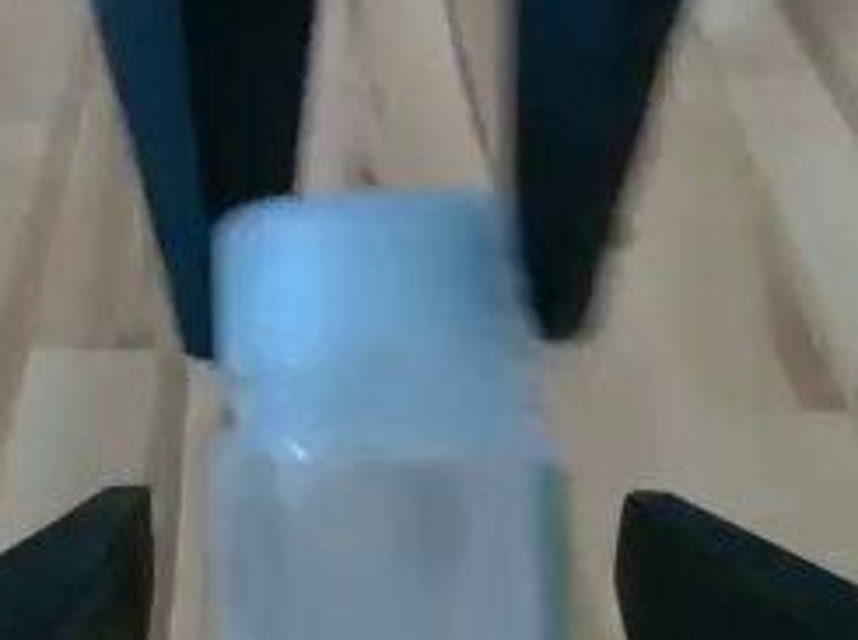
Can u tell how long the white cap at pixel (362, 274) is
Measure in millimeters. Roughly 28 mm at its longest.
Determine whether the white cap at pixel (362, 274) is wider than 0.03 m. nope
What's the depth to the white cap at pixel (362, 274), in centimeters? Approximately 10 cm.
